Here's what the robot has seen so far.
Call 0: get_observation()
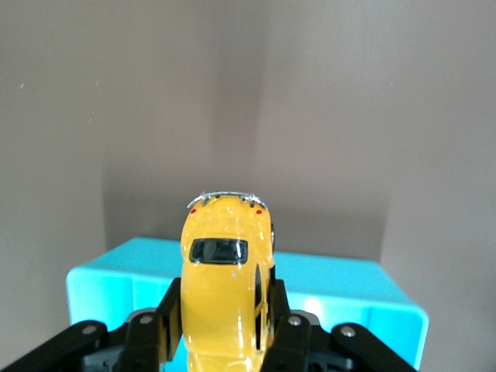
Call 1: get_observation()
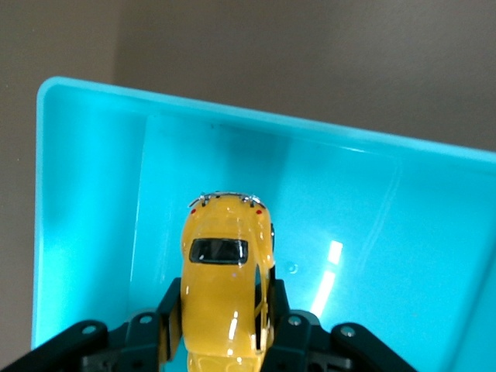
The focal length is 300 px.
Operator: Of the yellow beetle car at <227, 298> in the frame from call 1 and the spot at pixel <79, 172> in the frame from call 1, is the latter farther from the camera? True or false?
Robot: True
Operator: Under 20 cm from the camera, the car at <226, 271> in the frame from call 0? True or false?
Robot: True
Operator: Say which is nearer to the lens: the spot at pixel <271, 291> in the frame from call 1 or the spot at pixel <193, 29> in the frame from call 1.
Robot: The spot at pixel <271, 291> in the frame from call 1
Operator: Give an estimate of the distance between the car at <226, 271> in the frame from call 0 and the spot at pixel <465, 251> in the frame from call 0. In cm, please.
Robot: Roughly 31.8 cm
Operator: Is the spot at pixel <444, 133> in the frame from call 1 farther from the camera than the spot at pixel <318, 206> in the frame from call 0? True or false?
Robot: False
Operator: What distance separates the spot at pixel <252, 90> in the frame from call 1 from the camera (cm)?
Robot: Roughly 24.0 cm
